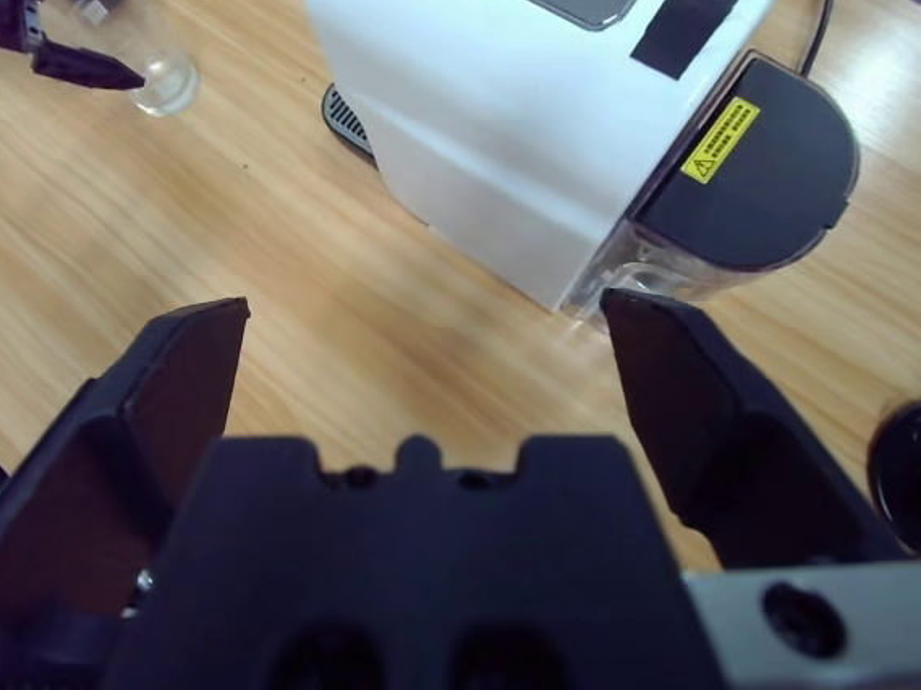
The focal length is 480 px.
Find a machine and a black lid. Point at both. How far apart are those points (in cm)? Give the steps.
Machine: at (552, 91), depth ≈ 19.1 cm
Black lid: at (764, 178), depth ≈ 20.8 cm
Gap in the image plane ≈ 10.2 cm
Depth gap = 20.8 - 19.1 = 1.7 cm
Straight-line distance = sqrt(gap in the image plane^2 + depth gap^2) = sqrt(10.2^2 + 1.7^2) = 10.3 cm
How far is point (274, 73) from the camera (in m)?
0.453
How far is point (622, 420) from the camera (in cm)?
35.4
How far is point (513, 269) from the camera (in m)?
0.350
